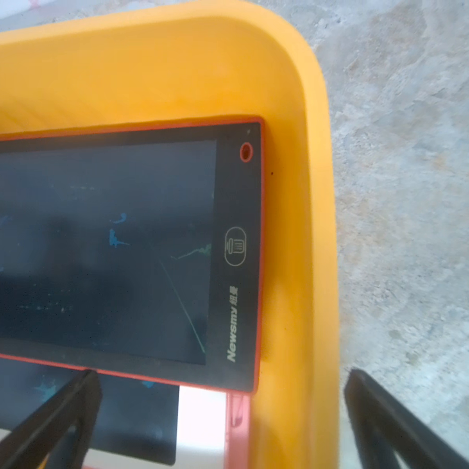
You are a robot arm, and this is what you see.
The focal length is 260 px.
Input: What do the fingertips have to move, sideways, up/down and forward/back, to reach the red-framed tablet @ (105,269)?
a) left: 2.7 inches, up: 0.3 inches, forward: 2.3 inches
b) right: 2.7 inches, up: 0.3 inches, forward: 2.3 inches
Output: a
